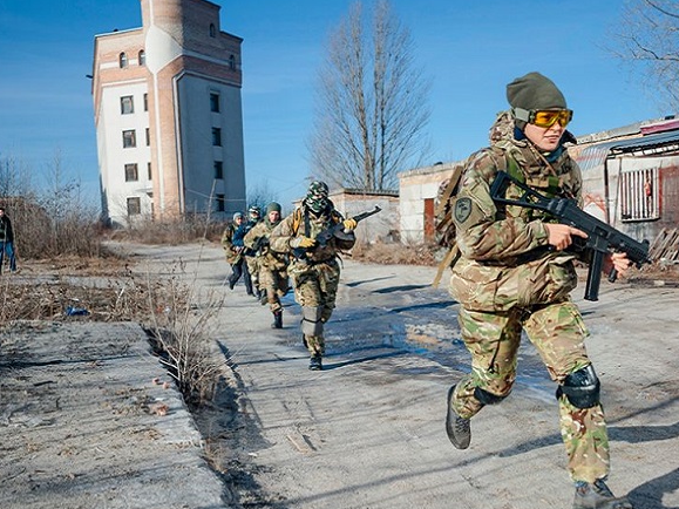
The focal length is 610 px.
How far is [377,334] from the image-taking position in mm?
7583

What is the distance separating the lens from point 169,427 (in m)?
3.62

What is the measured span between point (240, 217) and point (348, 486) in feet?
32.0

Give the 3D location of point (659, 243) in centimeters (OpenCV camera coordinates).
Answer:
(668, -23, 1273)

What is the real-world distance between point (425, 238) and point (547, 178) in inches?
667

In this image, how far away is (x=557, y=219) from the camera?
2809 mm

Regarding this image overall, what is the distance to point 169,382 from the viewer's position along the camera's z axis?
4.54 meters

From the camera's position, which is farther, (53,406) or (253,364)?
(253,364)

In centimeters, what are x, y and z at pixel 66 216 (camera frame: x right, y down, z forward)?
(-944, -132, 2135)

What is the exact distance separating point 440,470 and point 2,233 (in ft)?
47.3

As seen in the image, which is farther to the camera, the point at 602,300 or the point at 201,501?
the point at 602,300

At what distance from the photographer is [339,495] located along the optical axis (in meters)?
2.86

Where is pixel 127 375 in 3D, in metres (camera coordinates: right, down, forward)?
(-1.66, 0.95, 4.84)

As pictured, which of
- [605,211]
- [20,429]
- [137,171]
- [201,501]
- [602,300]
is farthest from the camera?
[137,171]

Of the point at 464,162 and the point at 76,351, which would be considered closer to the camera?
the point at 464,162

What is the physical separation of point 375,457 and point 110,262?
18137 millimetres

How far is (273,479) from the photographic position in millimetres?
3097

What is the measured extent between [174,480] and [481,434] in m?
1.74

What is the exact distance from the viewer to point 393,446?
3485 mm

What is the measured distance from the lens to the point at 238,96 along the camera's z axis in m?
47.9

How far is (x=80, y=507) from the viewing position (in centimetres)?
263

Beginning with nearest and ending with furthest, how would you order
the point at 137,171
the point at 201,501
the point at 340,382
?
the point at 201,501 → the point at 340,382 → the point at 137,171

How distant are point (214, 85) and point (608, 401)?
45049 mm
